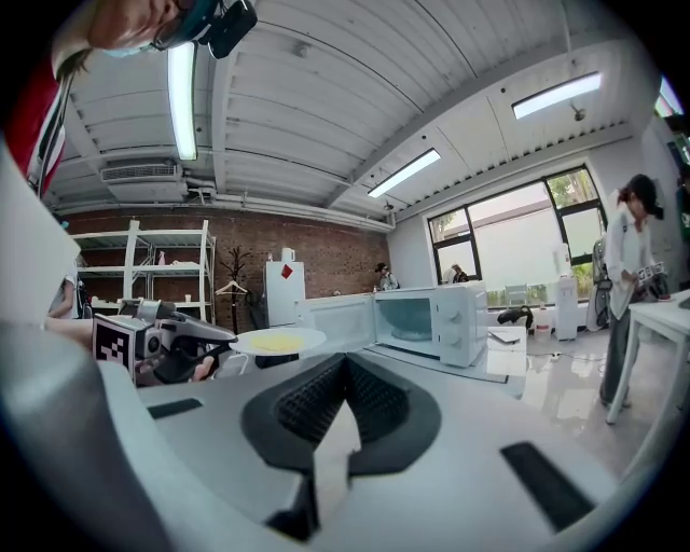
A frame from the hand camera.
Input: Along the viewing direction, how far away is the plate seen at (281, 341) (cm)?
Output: approximately 22.6 centimeters
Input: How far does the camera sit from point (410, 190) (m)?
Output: approximately 2.688 meters
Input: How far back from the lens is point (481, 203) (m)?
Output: approximately 2.311 meters
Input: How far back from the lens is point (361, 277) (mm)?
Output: approximately 3352 millimeters
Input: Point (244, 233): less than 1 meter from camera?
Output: no
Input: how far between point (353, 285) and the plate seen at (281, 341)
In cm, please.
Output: approximately 300.7 centimeters
